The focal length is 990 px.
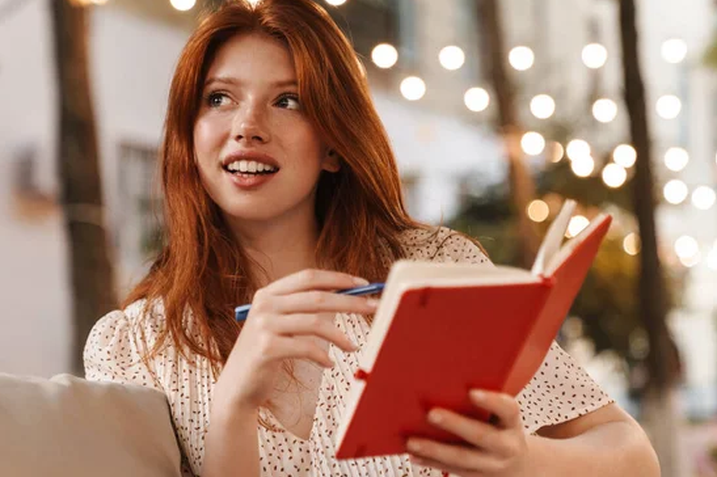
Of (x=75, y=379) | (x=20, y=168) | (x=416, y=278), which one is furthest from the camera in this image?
(x=20, y=168)

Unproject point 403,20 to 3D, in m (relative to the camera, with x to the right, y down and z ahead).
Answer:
(0.38, -1.85, 8.39)

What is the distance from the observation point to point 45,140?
4998 millimetres

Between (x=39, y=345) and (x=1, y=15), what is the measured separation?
1.63 m

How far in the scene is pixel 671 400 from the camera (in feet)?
11.7

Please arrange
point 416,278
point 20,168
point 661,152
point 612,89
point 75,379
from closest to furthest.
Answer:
point 416,278 → point 75,379 → point 20,168 → point 661,152 → point 612,89

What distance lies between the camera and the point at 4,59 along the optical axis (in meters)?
4.85

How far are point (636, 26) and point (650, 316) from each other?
3.36 ft

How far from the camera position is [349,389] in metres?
1.43

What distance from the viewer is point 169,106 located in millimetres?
1533

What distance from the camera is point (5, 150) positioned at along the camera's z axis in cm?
479

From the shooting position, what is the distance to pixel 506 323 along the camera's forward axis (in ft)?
2.83

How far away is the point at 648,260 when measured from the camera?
3.50 m

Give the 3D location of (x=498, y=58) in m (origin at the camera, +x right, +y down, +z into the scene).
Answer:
(0.59, -0.76, 4.18)

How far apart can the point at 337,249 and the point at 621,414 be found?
507mm

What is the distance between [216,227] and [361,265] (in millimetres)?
237

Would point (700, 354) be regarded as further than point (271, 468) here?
Yes

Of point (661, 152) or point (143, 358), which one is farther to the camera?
point (661, 152)

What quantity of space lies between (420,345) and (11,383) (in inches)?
23.0

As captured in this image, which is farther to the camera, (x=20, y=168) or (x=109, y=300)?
(x=20, y=168)

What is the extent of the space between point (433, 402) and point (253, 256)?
720 mm

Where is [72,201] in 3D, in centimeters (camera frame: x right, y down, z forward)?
(-82, -11, 283)

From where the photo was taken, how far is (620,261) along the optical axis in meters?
4.89
